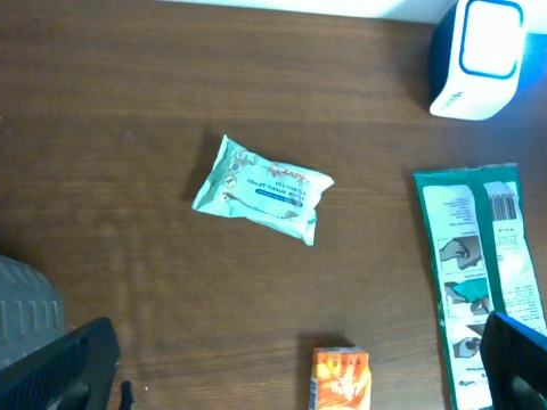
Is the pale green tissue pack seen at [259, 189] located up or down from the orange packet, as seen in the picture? up
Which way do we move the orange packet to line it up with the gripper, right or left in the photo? left
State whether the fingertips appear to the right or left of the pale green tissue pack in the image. right
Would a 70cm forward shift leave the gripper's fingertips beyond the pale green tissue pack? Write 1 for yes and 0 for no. 1
